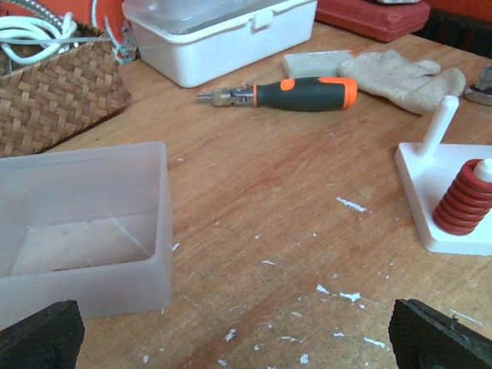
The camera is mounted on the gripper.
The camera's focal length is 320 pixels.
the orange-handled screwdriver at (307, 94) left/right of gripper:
right
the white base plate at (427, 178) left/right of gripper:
right
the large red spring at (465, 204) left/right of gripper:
right
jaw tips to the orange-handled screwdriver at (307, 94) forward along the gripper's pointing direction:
31.2 centimeters
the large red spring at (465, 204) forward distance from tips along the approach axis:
13.0 centimeters
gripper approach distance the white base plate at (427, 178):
19.5 centimeters
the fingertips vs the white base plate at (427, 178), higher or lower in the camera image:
lower
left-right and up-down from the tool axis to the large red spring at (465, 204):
right by 16.0 centimeters, down by 2.6 centimeters
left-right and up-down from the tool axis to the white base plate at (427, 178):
right by 16.9 centimeters, down by 3.1 centimeters
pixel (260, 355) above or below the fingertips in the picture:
below
